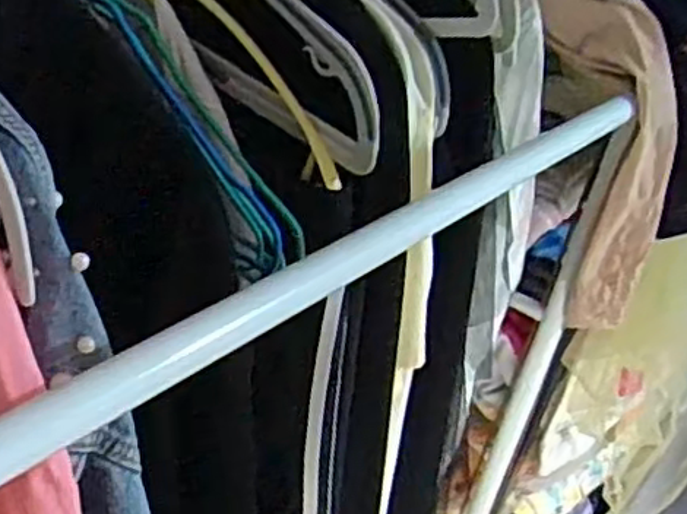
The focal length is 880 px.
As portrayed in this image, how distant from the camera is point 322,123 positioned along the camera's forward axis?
1.839 feet

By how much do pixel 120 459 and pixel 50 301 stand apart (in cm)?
9.3

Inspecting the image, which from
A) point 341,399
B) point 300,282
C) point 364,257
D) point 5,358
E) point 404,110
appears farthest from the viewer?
point 341,399

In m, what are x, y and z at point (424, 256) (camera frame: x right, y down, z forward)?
(0.053, 0.000, 0.612)

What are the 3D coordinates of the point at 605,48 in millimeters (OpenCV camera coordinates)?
(217, -174, 791)

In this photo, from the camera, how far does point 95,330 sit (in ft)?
1.291

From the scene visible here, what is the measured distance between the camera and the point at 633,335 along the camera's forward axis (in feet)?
3.646

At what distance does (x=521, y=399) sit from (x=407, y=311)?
42.1cm

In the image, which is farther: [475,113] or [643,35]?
[643,35]

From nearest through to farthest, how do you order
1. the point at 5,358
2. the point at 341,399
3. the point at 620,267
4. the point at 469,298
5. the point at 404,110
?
the point at 5,358 → the point at 404,110 → the point at 341,399 → the point at 469,298 → the point at 620,267

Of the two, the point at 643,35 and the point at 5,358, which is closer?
the point at 5,358

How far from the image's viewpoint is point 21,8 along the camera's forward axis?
1.695 feet

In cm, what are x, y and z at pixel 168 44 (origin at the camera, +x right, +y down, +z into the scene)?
(-11.7, -14.1, 58.3)

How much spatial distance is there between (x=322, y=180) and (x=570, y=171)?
1.748 ft

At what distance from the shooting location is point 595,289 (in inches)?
33.74

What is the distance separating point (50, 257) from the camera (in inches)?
14.84

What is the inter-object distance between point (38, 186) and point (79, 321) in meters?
0.063

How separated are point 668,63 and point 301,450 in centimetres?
45.0

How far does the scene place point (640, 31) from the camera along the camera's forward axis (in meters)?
0.775

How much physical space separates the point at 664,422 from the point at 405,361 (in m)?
0.902

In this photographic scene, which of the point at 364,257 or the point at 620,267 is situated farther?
the point at 620,267

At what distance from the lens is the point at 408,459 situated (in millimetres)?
737

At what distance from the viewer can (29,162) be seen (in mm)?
378
